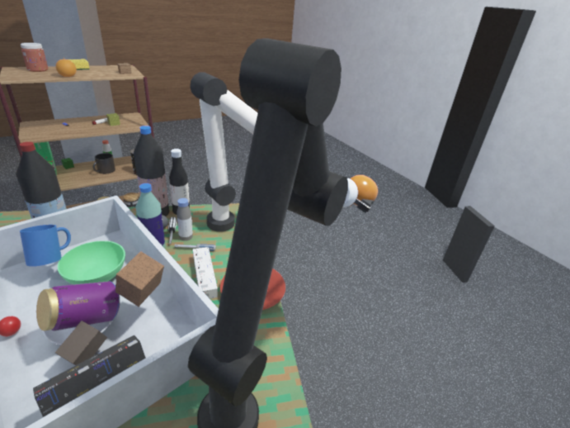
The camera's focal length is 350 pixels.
Input: Is the bottle at (152, 167) located more distant from the camera compared to the box at (138, 278)? (Y/N)
Output: Y
Input: Which object has the greater depth, the point at (23, 284) or the point at (102, 309)?
Output: Between the point at (23, 284) and the point at (102, 309), the more distant from the lens is the point at (23, 284).
Input: Can you tell how far the block at (81, 344) is from the camera?
Output: The block at (81, 344) lies at roughly 69.0 centimetres from the camera.
Input: Please report how much more distance separates the camera from the point at (338, 217) than from the point at (144, 288).
Output: Measured from the camera, the point at (338, 217) sits behind the point at (144, 288) by 187.1 centimetres.
Input: How far from the camera would you say the ball at (8, 325) is?
Output: The distance between the lens and the ball at (8, 325) is 74.8 centimetres.
Input: What's the camera's distance to the point at (28, 397)?
Output: The distance from the camera to the point at (28, 397) is 66.5 centimetres.
Input: What's the distance to the point at (113, 302) from the camera position?
Output: The range from the camera to the point at (113, 302) is 76.3 centimetres.
Input: What is the direct line distance between the block at (81, 344) and the box at (138, 278)?
Output: The 3D distance between the block at (81, 344) and the box at (138, 278) comes to 16.0 centimetres.
